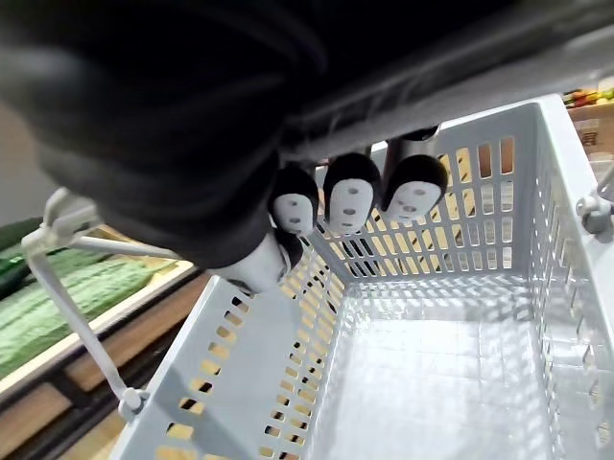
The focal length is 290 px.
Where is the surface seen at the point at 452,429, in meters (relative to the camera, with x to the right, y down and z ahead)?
(0.137, 0.169, 0.258)

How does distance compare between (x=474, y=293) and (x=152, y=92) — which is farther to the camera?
(x=474, y=293)

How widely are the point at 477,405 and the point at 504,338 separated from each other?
66 millimetres

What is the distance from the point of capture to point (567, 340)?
5.52 inches

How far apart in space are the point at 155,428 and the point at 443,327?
27.2 centimetres

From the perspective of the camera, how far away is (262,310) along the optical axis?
26.5 cm

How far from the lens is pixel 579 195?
0.391 feet

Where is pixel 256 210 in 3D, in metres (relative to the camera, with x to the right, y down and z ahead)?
(-0.011, -0.008, 0.071)

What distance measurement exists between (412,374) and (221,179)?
1.020ft

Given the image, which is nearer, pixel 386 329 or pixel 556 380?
pixel 556 380

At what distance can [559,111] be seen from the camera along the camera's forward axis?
16.7cm

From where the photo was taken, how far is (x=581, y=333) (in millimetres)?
114

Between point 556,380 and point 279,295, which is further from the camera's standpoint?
point 279,295

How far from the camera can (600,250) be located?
0.103 metres

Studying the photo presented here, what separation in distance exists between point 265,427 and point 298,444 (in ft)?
0.183

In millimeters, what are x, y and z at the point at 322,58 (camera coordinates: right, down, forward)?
(4, -34, 53)

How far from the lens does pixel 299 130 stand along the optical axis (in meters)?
0.065

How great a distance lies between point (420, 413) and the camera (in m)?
0.277

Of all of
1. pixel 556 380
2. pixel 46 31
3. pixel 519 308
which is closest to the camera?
pixel 46 31

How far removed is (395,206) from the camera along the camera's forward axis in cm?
10.2

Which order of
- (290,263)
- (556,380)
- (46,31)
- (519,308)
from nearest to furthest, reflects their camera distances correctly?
(46,31) < (290,263) < (556,380) < (519,308)

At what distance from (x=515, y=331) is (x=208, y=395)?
0.275 metres

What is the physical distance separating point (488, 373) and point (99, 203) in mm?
321
